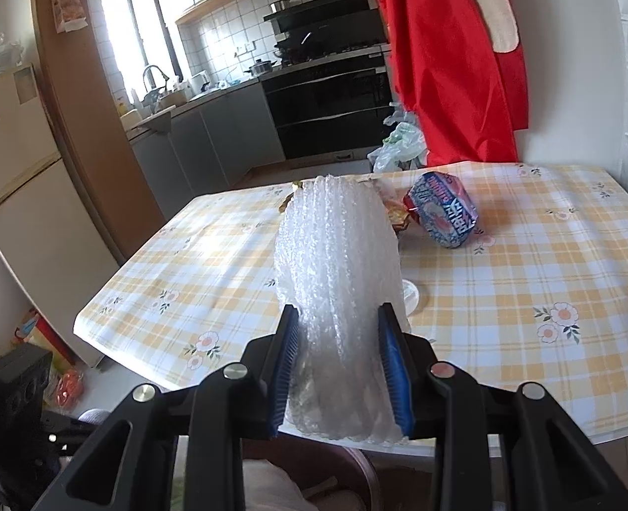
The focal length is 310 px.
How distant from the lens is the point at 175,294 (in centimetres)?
54.2

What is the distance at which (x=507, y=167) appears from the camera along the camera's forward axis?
0.551 meters

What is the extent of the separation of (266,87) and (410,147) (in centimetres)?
131.6

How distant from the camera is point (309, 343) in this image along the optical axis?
11.3 centimetres

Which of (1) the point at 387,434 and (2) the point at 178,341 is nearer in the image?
(1) the point at 387,434

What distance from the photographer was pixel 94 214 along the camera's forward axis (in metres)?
1.140

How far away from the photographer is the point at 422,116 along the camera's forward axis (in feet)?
1.923

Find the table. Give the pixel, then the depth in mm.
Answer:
(561, 268), 320 mm

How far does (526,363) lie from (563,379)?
0.048m

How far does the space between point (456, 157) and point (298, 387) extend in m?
0.667

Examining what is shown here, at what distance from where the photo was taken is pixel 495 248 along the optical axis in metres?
0.397

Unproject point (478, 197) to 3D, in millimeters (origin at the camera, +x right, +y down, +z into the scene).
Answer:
(307, -106, 509)

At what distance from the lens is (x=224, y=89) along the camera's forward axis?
199.9 cm

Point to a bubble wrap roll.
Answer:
[337,278]

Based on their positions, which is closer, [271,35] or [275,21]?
[275,21]

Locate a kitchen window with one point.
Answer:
[131,26]

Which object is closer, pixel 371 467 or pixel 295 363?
pixel 295 363

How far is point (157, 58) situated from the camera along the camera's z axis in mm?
2112

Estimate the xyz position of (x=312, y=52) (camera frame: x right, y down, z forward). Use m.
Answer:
(-0.038, -1.502, 1.927)

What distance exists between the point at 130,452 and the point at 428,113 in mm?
685
